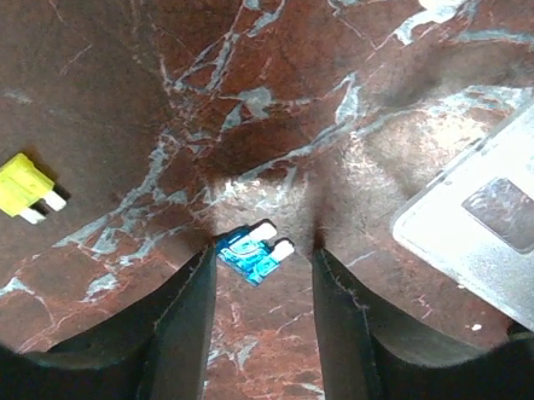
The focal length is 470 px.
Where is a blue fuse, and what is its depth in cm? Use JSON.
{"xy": [244, 249], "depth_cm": 14.6}
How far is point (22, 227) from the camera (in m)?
0.141
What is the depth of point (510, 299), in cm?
13.2
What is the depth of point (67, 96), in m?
0.116
